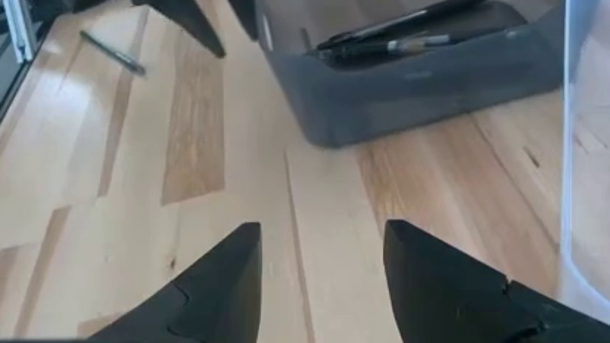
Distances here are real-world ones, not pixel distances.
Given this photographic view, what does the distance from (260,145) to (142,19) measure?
0.30 meters

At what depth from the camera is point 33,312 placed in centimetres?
28.3

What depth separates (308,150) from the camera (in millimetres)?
322

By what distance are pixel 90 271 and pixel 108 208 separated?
0.169ft

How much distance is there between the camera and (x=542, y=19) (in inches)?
10.25

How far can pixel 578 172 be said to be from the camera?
0.855ft

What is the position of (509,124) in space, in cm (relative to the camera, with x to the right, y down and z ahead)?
(12.3, -2.9, 29.6)

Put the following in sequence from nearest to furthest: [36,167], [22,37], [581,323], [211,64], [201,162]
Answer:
1. [581,323]
2. [201,162]
3. [36,167]
4. [211,64]
5. [22,37]

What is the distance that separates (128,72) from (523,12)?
35.2cm

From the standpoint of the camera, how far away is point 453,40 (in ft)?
1.19

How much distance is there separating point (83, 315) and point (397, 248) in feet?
0.79

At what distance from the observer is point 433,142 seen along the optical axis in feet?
0.98

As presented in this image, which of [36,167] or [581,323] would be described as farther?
[36,167]

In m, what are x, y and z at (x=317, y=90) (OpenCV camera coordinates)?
(0.007, -0.048, 0.282)

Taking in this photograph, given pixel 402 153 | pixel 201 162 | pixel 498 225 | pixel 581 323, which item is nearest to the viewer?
pixel 581 323

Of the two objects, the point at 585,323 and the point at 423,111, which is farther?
the point at 423,111

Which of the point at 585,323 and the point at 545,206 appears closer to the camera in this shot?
the point at 585,323

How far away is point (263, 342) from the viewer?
0.24 metres

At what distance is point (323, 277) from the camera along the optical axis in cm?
25.4

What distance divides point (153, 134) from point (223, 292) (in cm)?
32.9

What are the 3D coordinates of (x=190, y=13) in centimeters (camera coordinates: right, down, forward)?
(-7.7, -10.6, 31.3)

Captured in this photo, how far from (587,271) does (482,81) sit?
12.0 cm

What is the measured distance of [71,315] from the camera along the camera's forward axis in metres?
0.28
